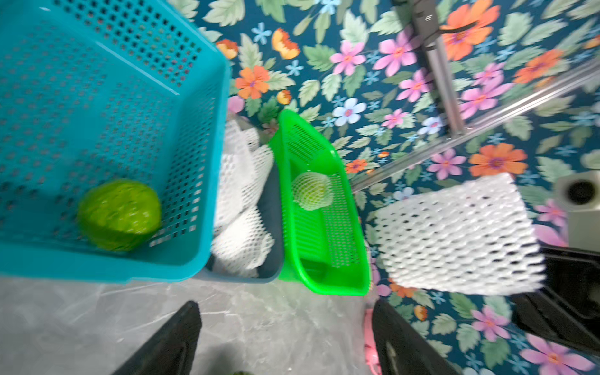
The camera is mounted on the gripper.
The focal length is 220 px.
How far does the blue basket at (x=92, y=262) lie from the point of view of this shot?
14.3 cm
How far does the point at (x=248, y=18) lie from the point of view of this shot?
37.9 cm
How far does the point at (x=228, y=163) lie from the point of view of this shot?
27.6 cm
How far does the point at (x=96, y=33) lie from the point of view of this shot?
30.0 cm
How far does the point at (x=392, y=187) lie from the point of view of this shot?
85.6 cm
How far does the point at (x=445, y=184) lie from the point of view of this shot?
73.7 cm
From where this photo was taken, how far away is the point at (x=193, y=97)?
37.1 cm
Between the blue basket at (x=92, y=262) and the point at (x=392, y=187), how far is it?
87.3 cm
